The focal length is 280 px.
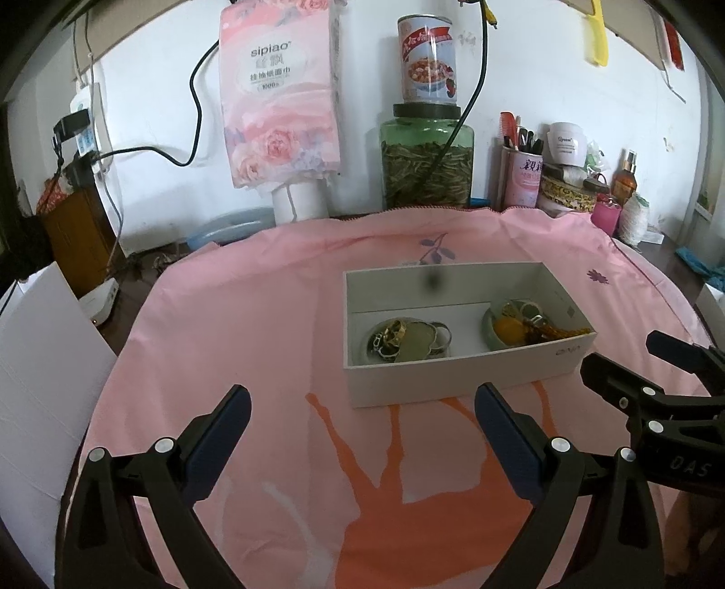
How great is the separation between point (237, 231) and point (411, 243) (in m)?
0.252

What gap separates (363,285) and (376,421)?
4.24 inches

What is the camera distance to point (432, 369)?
6.10 inches

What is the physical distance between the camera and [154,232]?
0.408 m

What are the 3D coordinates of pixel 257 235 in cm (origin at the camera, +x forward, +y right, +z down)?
(31.6, -13.1, -8.9)

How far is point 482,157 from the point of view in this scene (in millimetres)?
361

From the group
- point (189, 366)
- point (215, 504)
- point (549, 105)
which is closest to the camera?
point (215, 504)

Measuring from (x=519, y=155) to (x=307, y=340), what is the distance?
36.4 centimetres

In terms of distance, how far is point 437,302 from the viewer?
24.2cm

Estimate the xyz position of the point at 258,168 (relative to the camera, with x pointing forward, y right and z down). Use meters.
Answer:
(0.263, -0.115, -0.153)

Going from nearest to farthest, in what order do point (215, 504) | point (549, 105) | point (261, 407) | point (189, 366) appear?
point (215, 504) < point (261, 407) < point (189, 366) < point (549, 105)

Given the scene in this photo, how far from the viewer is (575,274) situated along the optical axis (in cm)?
27.2

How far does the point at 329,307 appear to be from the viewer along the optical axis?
25.2cm

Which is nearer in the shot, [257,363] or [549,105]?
[257,363]

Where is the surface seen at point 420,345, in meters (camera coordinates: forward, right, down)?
(0.194, 0.040, 0.027)

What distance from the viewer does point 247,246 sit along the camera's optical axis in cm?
30.9

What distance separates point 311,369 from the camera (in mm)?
205

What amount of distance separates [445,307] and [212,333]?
21.9 centimetres

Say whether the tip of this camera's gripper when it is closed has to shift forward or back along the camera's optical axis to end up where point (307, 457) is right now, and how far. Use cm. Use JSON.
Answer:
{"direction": "forward", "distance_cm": 2.4}

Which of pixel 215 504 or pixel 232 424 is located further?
pixel 215 504

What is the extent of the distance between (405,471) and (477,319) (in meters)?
0.145

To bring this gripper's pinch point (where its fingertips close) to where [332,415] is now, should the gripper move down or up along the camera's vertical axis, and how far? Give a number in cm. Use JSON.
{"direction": "down", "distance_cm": 3.8}

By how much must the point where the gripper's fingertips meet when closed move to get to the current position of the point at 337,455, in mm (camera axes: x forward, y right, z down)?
(26, -16, 57)

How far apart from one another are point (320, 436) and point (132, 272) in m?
0.461

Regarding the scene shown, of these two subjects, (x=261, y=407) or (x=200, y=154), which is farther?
(x=200, y=154)

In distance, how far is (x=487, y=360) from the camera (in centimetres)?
15.3

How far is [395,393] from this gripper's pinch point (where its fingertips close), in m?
0.049
